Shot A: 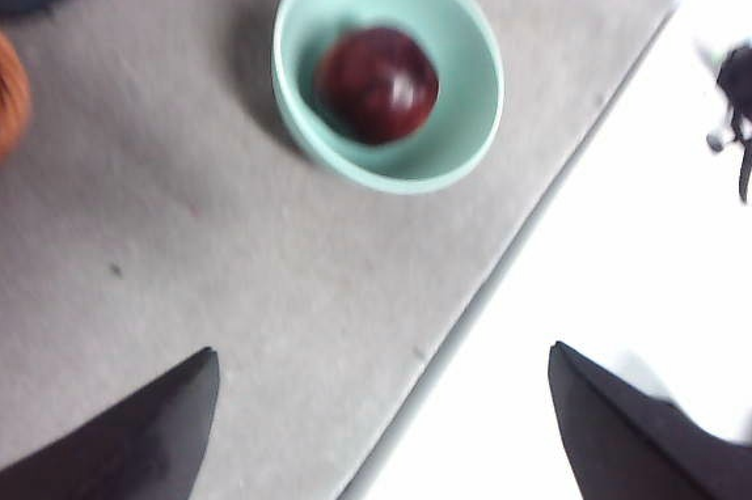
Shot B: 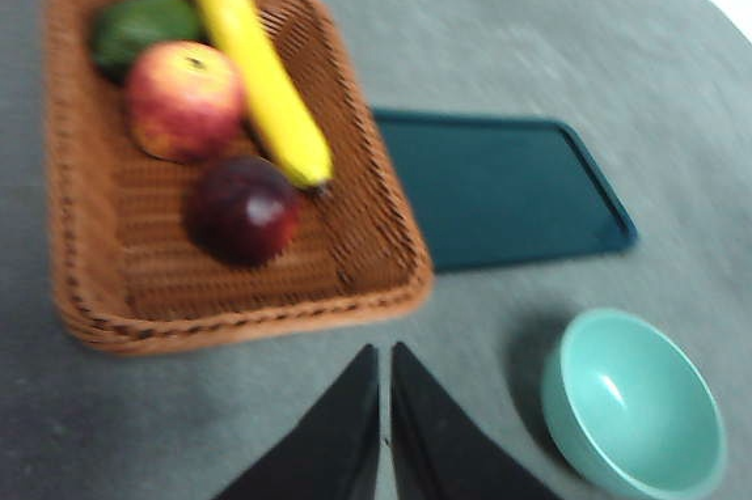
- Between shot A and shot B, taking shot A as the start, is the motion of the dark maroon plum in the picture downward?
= yes
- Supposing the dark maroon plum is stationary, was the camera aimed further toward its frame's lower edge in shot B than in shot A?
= no
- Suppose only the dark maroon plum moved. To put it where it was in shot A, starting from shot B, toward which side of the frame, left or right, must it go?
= right
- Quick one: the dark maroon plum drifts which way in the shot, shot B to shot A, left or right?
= right
